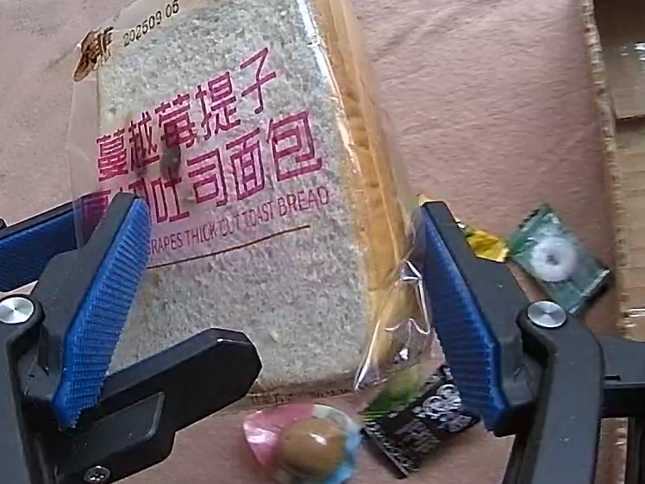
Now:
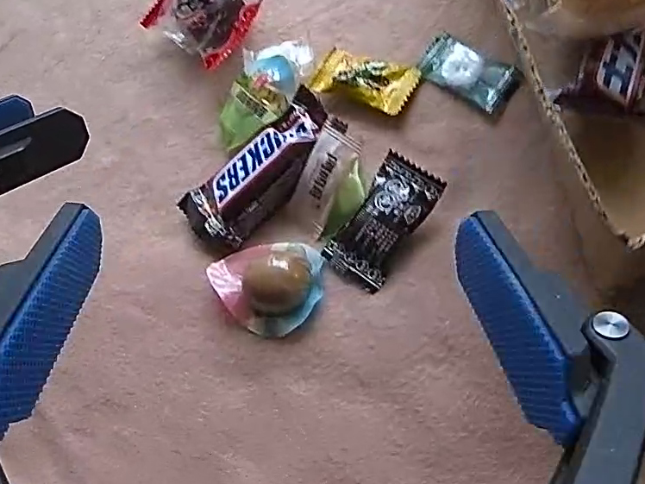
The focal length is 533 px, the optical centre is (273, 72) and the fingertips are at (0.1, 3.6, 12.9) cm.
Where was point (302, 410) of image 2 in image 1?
out of view
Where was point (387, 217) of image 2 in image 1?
[433, 422]
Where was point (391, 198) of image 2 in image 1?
[442, 404]
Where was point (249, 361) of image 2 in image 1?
out of view
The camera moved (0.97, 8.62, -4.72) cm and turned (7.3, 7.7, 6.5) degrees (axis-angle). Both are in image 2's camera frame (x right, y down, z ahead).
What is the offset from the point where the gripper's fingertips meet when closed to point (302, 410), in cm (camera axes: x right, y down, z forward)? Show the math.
In image 1: out of view, so can't triangulate
Depth ≈ 17.2 cm
Right of the camera ≈ 1.1 cm
Down from the camera ≈ 12.8 cm
Offset = (right, down, depth) − fingertips = (1.1, 12.8, 17.2) − (0.1, 3.6, 12.9) = (1.0, 9.2, 4.3) cm
Between the fingers? no
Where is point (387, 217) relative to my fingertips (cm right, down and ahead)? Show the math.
In image 1: (433, 422)
Lens distortion: too large to triangulate
Depth ≈ 19.6 cm
Right of the camera ≈ 4.4 cm
Down from the camera ≈ 5.6 cm
Offset = (right, down, depth) − fingertips = (4.4, 5.6, 19.6) − (0.1, 3.6, 12.9) = (4.3, 2.0, 6.7) cm
Between the fingers? no
